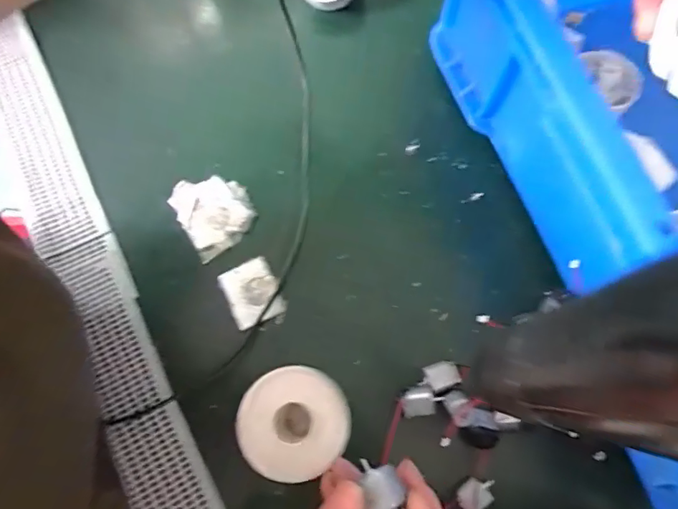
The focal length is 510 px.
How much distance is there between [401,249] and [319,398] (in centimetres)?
14.3

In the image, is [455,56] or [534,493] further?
[455,56]

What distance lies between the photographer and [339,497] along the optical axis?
203 mm

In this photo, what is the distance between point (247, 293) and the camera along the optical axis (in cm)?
38.2

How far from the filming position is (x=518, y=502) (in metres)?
0.354

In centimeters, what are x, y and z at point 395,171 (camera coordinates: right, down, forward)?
(4.6, -6.7, 41.1)

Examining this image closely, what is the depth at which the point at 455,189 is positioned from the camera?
40.4 cm

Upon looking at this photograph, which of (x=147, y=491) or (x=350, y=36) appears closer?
(x=147, y=491)

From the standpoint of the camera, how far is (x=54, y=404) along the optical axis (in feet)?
0.873

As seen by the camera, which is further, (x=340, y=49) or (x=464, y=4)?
(x=340, y=49)

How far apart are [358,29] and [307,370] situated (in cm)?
30.7

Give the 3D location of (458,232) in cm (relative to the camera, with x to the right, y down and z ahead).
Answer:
(9.2, -1.7, 39.3)

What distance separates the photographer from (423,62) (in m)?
0.435

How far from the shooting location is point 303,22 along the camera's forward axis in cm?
44.7

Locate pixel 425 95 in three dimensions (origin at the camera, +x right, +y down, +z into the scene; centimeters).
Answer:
(7.2, -13.3, 42.7)

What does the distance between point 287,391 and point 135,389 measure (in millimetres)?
129

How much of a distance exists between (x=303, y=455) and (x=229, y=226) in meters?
0.182

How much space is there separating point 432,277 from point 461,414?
101mm

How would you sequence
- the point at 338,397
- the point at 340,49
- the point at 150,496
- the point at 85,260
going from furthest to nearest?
the point at 340,49, the point at 85,260, the point at 150,496, the point at 338,397

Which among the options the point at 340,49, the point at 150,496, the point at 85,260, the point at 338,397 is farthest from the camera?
the point at 340,49

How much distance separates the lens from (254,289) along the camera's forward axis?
15.05 inches

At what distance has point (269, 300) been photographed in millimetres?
381

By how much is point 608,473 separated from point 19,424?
348 mm
